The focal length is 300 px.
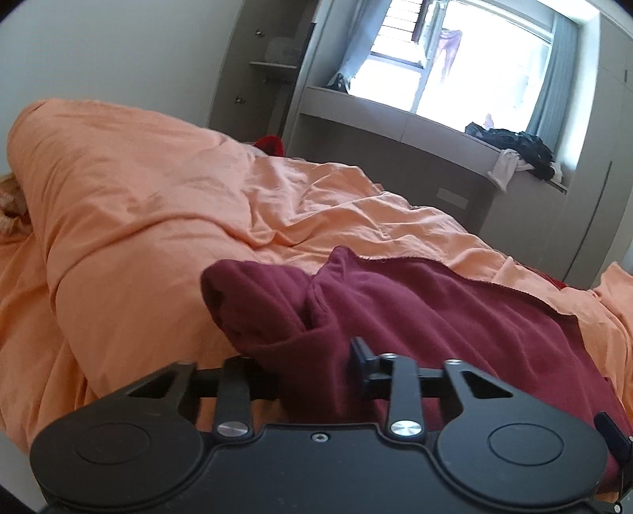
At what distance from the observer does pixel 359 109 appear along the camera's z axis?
1.65 meters

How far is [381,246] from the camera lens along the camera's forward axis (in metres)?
0.46

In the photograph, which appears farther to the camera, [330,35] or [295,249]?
[330,35]

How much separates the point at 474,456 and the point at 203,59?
2.10 meters

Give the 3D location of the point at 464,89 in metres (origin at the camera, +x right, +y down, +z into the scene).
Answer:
(1.186, -1.544, 1.929)

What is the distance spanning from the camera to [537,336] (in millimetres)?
222

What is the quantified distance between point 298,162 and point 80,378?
2.472 ft

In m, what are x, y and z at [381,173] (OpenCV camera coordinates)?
(0.467, -0.797, 2.244)

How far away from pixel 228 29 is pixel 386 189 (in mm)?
1729

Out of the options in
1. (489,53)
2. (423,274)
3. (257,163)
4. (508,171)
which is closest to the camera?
(423,274)

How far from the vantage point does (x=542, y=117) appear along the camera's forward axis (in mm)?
1551

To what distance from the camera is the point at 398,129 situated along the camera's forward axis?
1621 millimetres

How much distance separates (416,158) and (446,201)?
0.41 meters

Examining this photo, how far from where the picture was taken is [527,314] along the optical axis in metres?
0.26

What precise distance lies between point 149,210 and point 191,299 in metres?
0.14

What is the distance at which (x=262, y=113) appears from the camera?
2209 mm

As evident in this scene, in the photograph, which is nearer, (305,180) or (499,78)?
(305,180)

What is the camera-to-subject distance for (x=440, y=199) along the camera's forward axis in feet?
7.09

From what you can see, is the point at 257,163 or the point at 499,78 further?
the point at 499,78

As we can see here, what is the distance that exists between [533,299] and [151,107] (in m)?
1.87

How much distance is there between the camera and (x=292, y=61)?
1784mm

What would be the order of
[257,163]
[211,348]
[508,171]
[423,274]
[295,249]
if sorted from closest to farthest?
[211,348], [423,274], [295,249], [257,163], [508,171]

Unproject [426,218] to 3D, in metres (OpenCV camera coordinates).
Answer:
(0.237, -0.126, 0.646)
